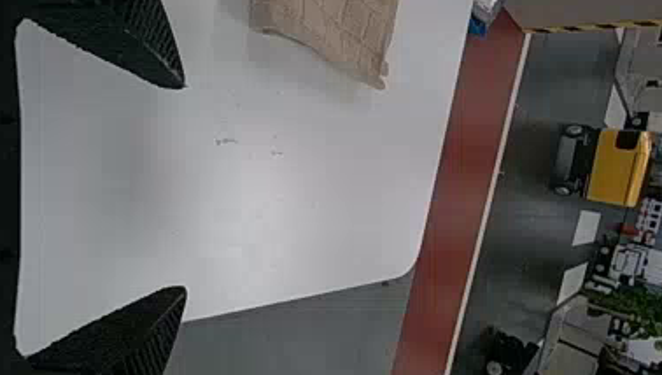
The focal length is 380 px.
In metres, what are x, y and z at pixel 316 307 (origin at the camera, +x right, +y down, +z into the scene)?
(-0.063, 0.515, 1.635)

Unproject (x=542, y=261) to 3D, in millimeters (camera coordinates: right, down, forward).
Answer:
(2485, 877, 4409)

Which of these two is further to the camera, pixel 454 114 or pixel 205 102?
pixel 454 114

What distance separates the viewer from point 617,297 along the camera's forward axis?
7.242 m

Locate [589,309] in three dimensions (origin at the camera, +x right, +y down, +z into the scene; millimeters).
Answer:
(5079, 2395, 7323)

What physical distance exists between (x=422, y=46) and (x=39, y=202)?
0.383 metres

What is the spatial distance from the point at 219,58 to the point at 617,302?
360.05 inches

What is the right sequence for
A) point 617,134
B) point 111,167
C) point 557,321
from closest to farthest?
point 111,167
point 617,134
point 557,321

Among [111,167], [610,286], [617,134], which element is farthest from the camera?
[610,286]

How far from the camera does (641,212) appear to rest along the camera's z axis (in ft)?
31.433

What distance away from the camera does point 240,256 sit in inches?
12.29

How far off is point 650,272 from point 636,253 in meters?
2.150

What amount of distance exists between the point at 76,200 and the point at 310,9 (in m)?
0.204

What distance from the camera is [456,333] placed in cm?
288.0

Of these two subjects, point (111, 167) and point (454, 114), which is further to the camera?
point (454, 114)

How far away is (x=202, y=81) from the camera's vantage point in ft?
0.848

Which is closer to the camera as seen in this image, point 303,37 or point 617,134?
point 303,37

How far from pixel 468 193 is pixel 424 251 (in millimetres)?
572

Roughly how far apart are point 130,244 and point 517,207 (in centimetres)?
359.2

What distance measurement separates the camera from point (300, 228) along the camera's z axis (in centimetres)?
35.3

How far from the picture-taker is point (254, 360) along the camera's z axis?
1.444 m

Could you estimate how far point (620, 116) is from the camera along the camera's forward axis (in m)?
6.253

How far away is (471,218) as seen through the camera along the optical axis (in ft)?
8.640
